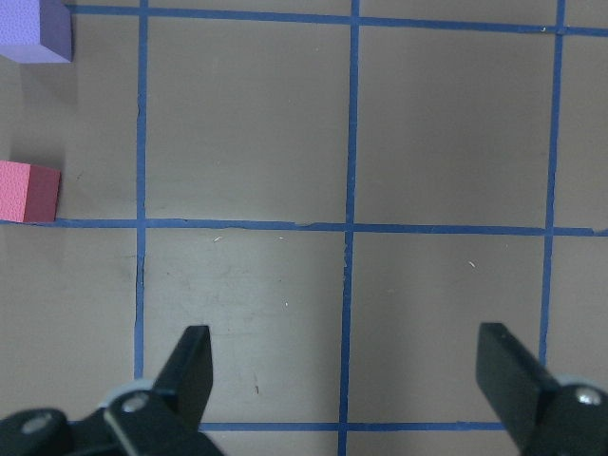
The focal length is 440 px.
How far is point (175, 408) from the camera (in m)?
0.109
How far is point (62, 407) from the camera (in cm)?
51.3
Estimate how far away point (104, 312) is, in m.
0.511
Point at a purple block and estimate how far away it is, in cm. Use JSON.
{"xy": [37, 31], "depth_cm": 43.9}
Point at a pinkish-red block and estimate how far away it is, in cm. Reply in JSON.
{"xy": [28, 193], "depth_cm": 44.8}
